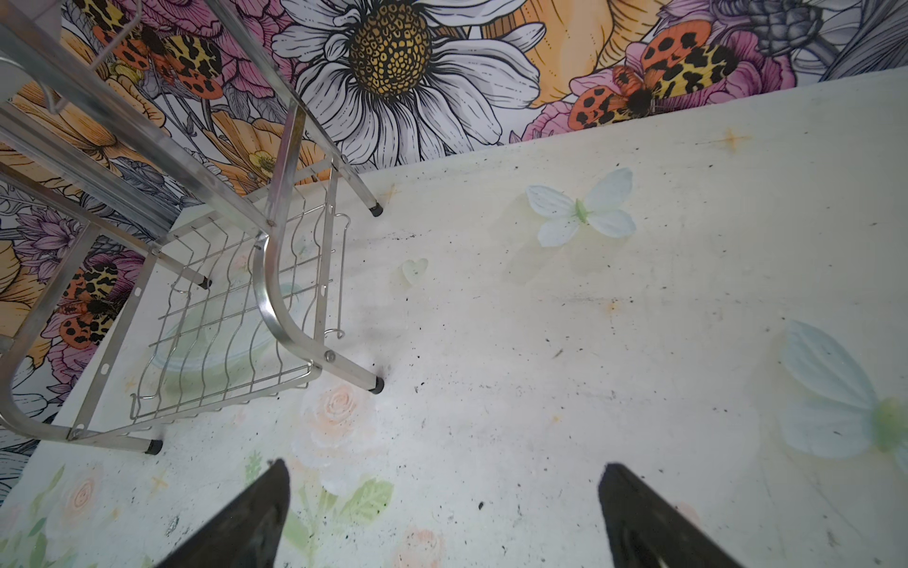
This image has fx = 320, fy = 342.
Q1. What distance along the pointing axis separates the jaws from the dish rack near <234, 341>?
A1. About 29.9 centimeters, forward only.

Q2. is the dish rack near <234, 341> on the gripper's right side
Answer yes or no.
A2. no

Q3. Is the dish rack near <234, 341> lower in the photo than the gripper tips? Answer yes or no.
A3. No.

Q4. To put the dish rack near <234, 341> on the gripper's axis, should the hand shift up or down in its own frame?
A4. Go down.

